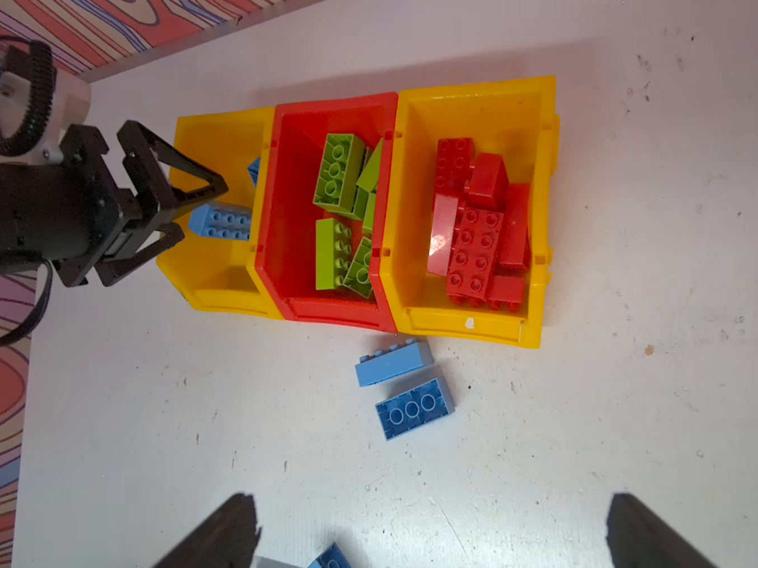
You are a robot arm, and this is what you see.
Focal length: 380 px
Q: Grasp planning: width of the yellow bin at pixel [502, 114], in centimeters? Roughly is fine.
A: 12
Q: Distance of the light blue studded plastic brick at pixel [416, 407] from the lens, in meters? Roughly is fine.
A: 0.34
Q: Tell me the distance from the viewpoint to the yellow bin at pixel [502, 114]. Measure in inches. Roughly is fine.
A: 12
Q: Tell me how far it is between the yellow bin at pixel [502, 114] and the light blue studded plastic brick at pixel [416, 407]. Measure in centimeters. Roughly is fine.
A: 24
